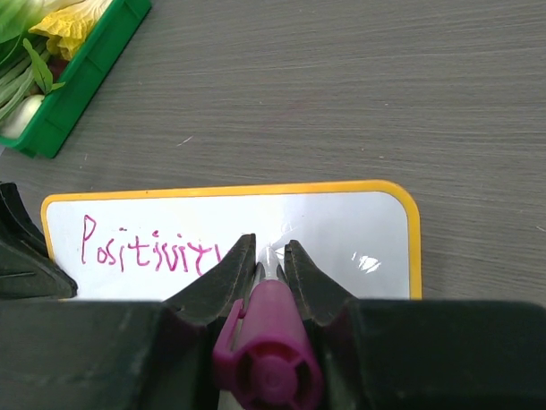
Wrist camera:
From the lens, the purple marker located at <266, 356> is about 5.8 centimeters away.
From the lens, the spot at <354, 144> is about 36.0 centimeters away.
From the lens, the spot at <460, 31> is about 36.4 centimeters away.
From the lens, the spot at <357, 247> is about 18.7 centimeters away.
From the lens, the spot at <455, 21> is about 37.2 centimeters away.
